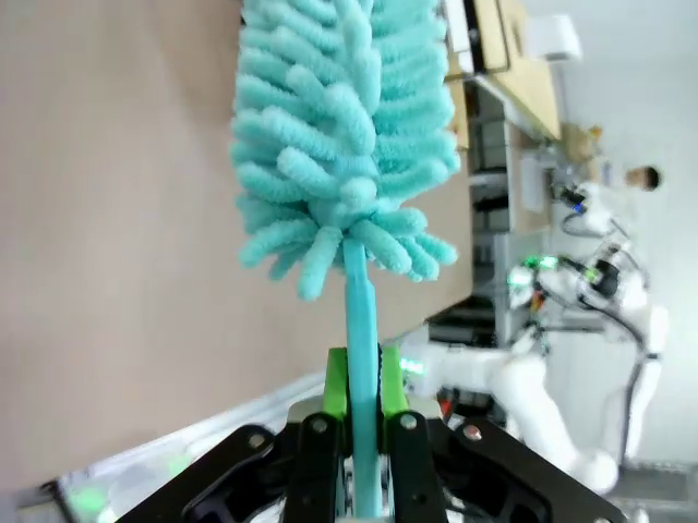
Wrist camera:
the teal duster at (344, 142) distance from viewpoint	0.1m
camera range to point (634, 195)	2.7m
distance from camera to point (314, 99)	0.1m
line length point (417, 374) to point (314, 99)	1.0m
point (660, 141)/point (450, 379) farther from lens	point (660, 141)
